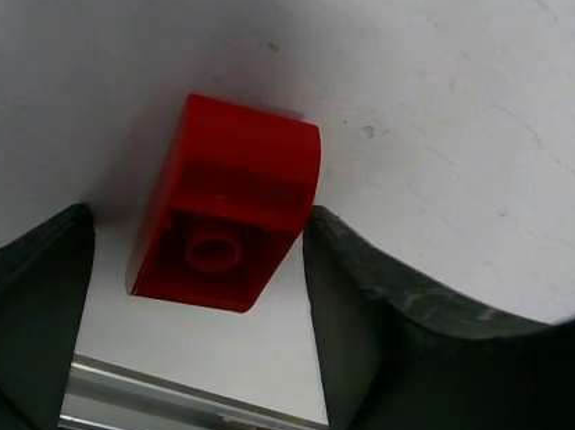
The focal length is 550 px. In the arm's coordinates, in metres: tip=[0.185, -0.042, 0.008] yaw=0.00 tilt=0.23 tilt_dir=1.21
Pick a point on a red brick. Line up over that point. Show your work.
Red brick: pixel (234, 185)
Spot straight below the gripper: (196, 215)
Gap right in the image ≈ 0.008 m
Gap up in the image ≈ 0.027 m
Image right, in the arm's axes = (cos(yaw), sin(yaw)) = (cos(0.00), sin(0.00)) = (1.000, 0.000)
Image up, in the arm's axes = (-sin(yaw), cos(yaw)) = (0.000, 1.000)
Move = gap right × image right + gap up × image up = 0.008 × (1.000, 0.000) + 0.027 × (0.000, 1.000) = (0.008, 0.027) m
Target = tip + move = (0.185, -0.042) + (0.008, 0.027) = (0.193, -0.015) m
Length of the move = √(0.008² + 0.027²) = 0.028 m
Lined up to begin with (within 0.02 m)? 0.028 ≥ 0.02, so no
